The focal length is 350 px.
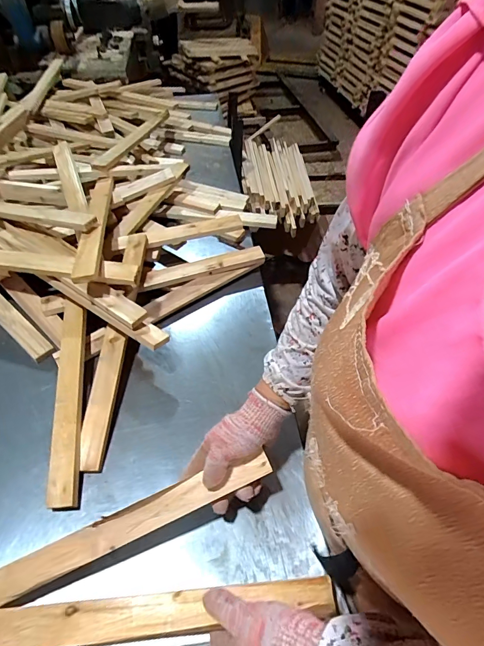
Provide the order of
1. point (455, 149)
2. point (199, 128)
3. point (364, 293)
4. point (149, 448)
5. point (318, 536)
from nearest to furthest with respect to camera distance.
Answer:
point (455, 149) → point (364, 293) → point (318, 536) → point (149, 448) → point (199, 128)

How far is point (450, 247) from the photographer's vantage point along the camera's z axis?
17.6 cm

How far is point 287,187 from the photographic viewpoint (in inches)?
55.64

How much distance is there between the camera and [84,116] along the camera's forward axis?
4.061 ft

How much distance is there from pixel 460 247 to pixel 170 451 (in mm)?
515

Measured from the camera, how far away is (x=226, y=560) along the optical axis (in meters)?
0.466

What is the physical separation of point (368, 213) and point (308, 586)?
411 millimetres

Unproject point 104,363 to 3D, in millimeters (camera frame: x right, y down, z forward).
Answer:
(-244, 72, 621)

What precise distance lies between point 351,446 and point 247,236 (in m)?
0.771

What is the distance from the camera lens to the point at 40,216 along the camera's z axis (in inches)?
28.56

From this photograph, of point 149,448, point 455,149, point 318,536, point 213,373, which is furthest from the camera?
point 213,373

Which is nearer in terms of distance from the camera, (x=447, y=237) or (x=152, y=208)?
(x=447, y=237)

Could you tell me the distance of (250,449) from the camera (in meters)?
0.452

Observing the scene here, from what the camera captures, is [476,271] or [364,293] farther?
[364,293]

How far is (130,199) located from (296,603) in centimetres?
89.6

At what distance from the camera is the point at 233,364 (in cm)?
68.5

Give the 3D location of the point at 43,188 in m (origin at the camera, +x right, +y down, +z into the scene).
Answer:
(-0.477, -0.320, 0.854)

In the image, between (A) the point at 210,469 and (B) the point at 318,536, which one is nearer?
(A) the point at 210,469

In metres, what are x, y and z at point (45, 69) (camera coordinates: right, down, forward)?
(-0.905, -1.165, 1.659)

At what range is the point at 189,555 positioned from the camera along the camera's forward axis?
47.0 centimetres

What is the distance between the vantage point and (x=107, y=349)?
634 millimetres

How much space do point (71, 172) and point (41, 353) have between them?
462mm

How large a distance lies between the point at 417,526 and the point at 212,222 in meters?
0.748
